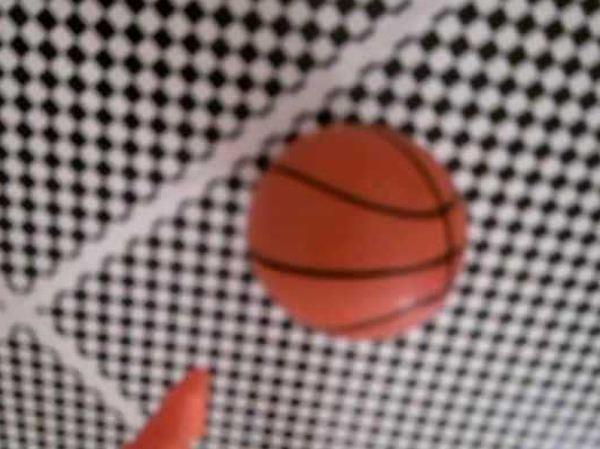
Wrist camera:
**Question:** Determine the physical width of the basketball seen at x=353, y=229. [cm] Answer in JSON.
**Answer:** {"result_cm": 5}

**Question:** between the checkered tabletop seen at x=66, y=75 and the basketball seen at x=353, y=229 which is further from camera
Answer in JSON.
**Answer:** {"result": "checkered tabletop"}

